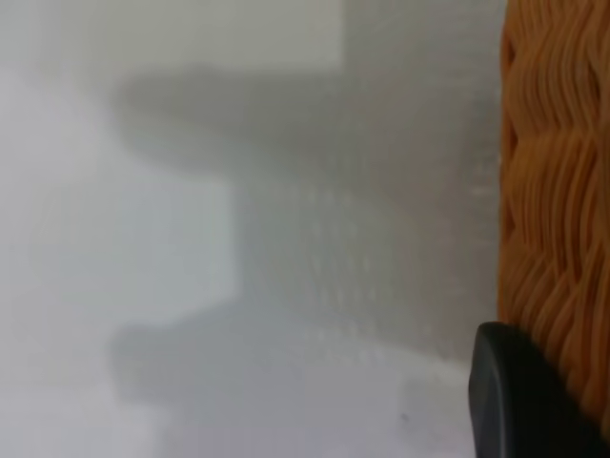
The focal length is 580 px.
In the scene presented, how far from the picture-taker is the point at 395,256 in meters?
0.186

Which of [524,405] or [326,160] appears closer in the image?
[524,405]

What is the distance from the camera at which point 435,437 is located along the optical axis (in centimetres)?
19.3

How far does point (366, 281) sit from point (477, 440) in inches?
2.84

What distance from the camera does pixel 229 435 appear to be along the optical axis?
187 mm

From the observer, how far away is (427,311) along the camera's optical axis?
18.9 cm

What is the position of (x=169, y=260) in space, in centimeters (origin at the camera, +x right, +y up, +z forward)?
(-4.4, -0.8, 18.0)

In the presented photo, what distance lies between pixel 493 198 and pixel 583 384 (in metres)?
0.098

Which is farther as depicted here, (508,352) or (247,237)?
(247,237)

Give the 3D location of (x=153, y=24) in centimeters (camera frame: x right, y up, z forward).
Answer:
(-4.6, 6.2, 17.2)

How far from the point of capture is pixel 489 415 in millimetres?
112

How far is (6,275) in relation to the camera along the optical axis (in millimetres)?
176

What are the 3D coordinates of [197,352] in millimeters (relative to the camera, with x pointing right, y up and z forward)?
(-36, -37, 184)

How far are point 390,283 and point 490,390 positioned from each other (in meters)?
0.077

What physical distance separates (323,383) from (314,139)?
0.255 feet

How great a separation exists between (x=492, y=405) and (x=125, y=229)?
11.8cm

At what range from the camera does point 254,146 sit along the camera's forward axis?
0.585ft

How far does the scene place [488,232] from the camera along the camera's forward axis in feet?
0.617

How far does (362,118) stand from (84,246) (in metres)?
0.093

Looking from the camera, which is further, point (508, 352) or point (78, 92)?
point (78, 92)

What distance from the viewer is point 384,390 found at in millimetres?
190
